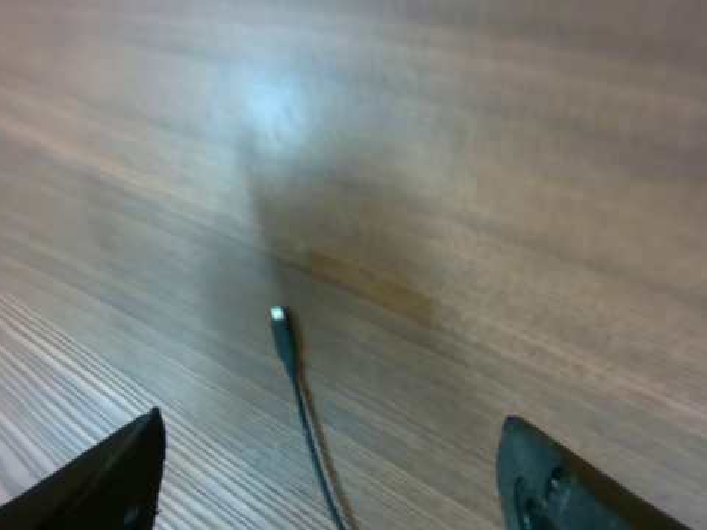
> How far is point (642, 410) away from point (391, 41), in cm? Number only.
23.0
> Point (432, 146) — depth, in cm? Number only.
26.3
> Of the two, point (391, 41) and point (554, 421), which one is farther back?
point (391, 41)
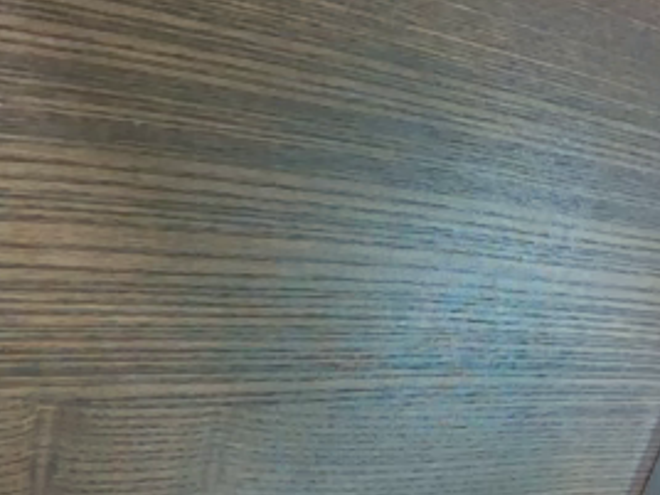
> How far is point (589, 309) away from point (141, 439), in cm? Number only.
12.2
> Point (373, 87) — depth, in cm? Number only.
16.8
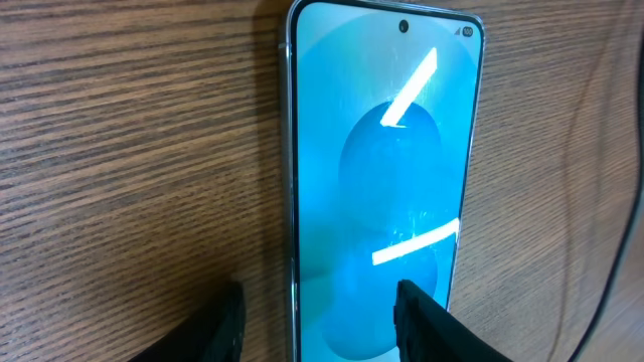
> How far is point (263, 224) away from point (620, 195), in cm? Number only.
24.4
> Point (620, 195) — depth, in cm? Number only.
21.3
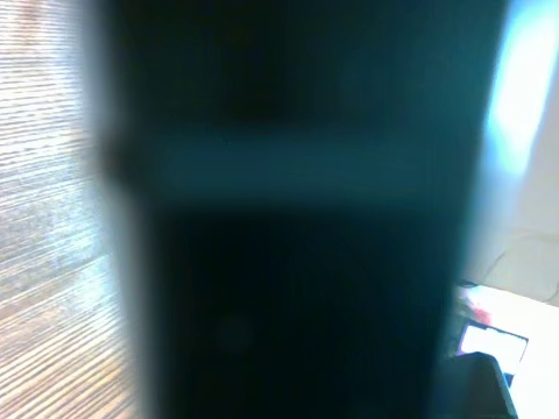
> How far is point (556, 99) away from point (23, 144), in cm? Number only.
72.7
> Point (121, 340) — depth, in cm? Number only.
30.9
